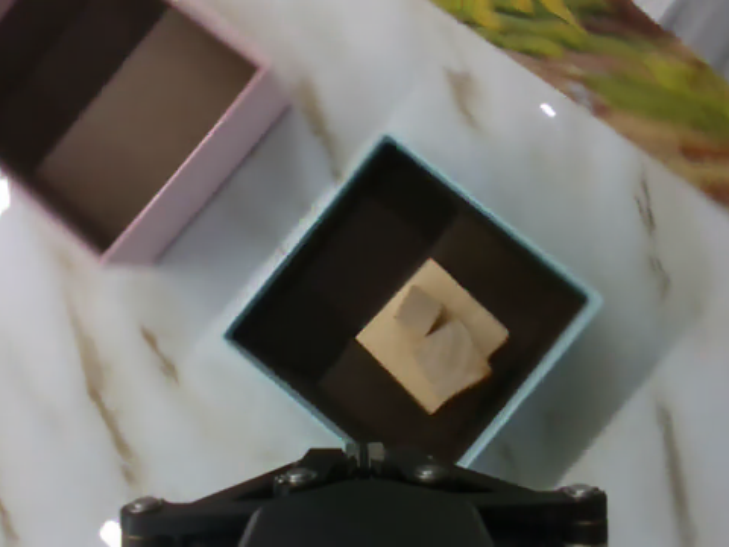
From the viewpoint of this photo, the surface at (720, 205) is 416 mm away.
From the viewpoint of this photo, the surface at (301, 256) is 394 mm away.
From the viewpoint of this photo, the surface at (198, 46) is 437 mm away.
From the viewpoint of this photo, the surface at (208, 383) is 434 mm away.
From the viewpoint of this photo, the surface at (277, 300) is 426 mm away.
From the viewpoint of this photo, the surface at (321, 374) is 427 mm away.
